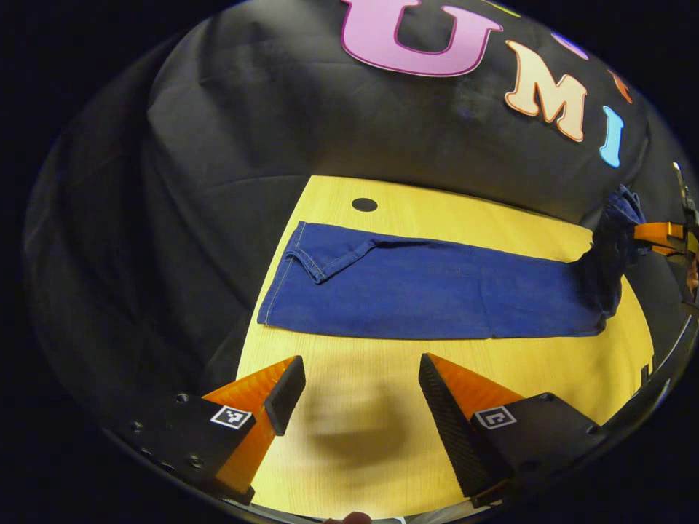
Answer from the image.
I'm trying to figure out if the dark blue denim jeans at [429, 287] or point [212, 257] is closer to the camera. Which?
A) the dark blue denim jeans at [429, 287] B) point [212, 257]
A) the dark blue denim jeans at [429, 287]
What's the depth to the yellow wooden worktop at [364, 407]?
A) 17 inches B) 6 inches C) 8 inches D) 12 inches
C) 8 inches
Find the distance between point [184, 330] and the camera.
A) 22 inches B) 12 inches
A) 22 inches
hey which is further back, point [324, 426] or point [262, 219]
A) point [324, 426] B) point [262, 219]
B) point [262, 219]
Point [389, 228] is how far from the camera?
A) 84 inches B) 183 inches C) 38 inches D) 17 inches
D) 17 inches
If I drew a straight line from the yellow wooden worktop at [364, 407] to the dark blue denim jeans at [429, 287], how long would it be?
A) 16 inches B) 9 inches
B) 9 inches
Distance of point [186, 225] from the lens?
A) 21 inches B) 14 inches
A) 21 inches
